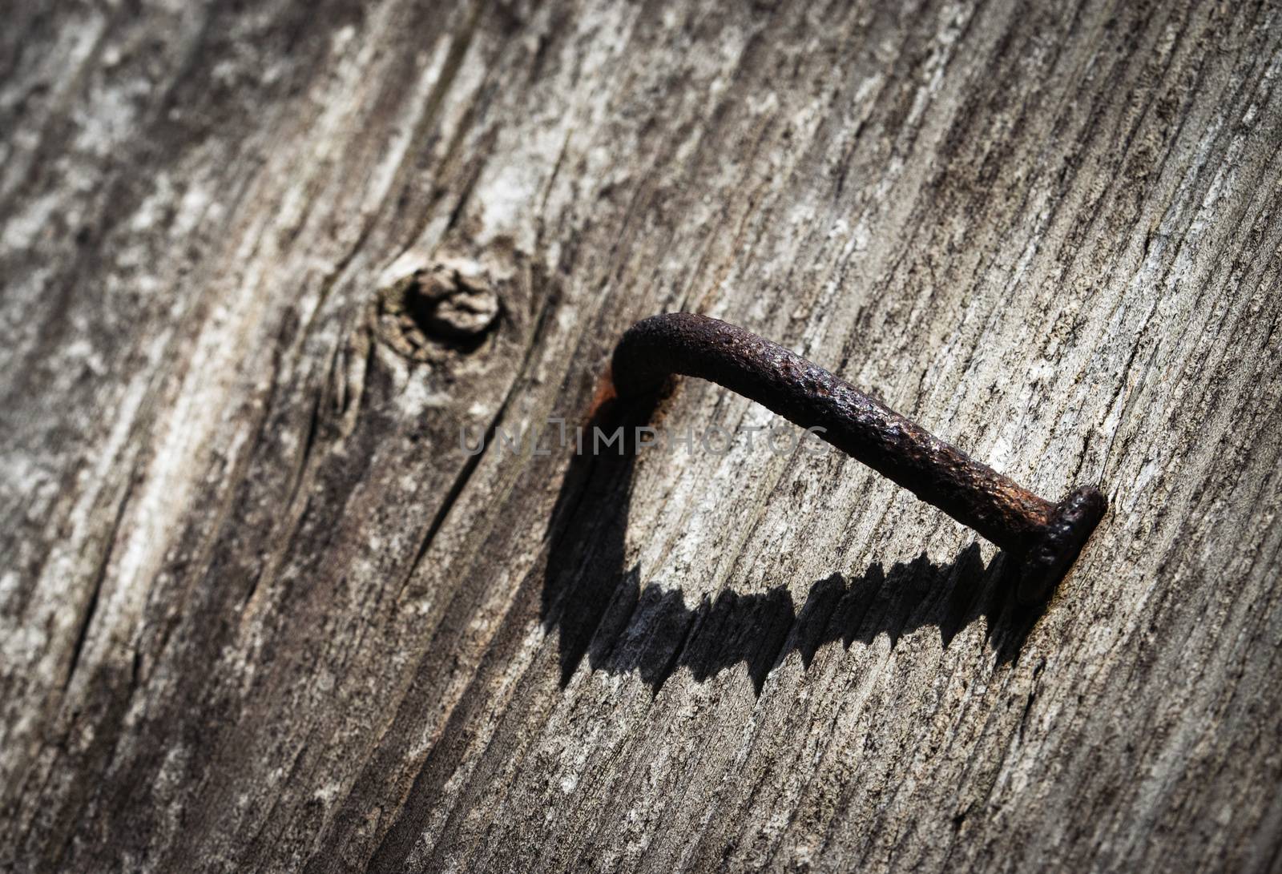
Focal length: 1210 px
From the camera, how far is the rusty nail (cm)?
9.2
